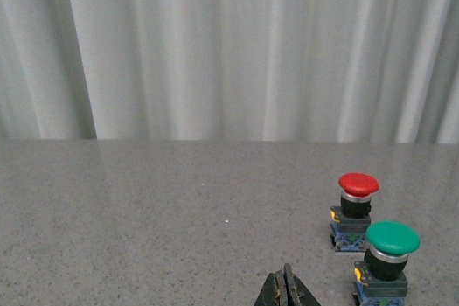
> In a top-bottom mirrored copy of this photo, which side shows the red-capped button at (x=359, y=184), right or left? Answer in JSON.
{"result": "right"}
> Which is safer from a crop that removes the bottom part of the photo, the green-capped button at (x=392, y=237) or the red-capped button at (x=359, y=184)? Answer in JSON.
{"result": "the red-capped button"}
> A caption banner slides in from one edge of the photo. From which edge, top or bottom, must it come to cover the green-capped button at (x=392, y=237) before the red-capped button at (x=359, y=184)? Answer in JSON.
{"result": "bottom"}
